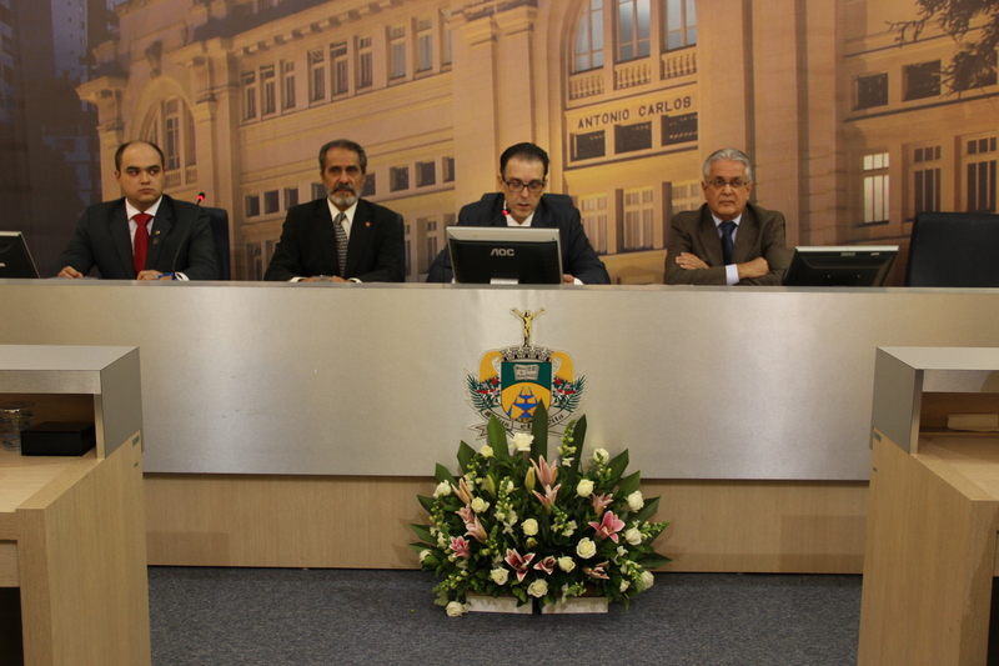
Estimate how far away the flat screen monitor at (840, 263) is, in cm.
241.0
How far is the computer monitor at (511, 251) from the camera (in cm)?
232.8
